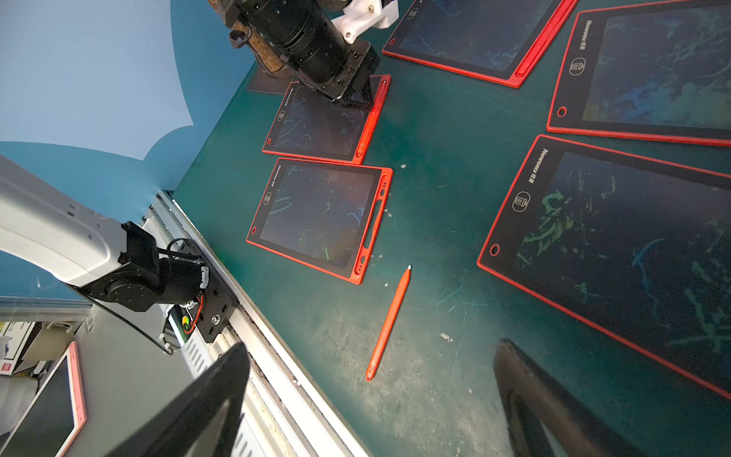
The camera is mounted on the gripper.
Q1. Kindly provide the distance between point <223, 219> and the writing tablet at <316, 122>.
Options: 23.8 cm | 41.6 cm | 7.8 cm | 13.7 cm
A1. 23.8 cm

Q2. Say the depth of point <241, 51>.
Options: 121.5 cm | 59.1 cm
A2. 59.1 cm

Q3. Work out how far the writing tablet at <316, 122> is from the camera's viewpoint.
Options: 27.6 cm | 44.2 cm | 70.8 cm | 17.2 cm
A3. 44.2 cm

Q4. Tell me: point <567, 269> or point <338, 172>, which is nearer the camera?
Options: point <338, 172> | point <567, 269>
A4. point <567, 269>

